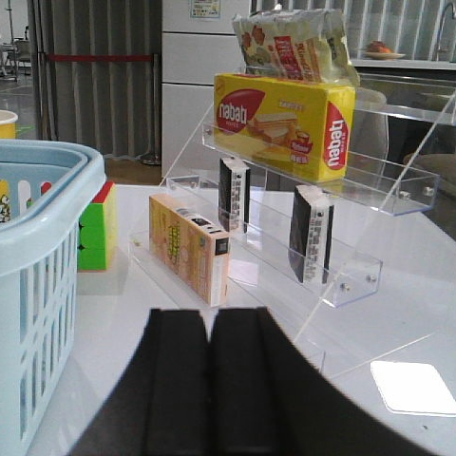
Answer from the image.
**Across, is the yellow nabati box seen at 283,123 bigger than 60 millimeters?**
yes

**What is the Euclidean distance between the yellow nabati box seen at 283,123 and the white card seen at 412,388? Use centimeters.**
They're about 27.5 centimeters apart.

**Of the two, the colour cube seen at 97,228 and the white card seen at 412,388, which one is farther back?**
The colour cube is the more distant one.

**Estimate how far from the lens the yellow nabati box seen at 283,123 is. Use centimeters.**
About 49.0 centimeters.

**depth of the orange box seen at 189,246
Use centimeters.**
I'd say 51.9 centimeters.

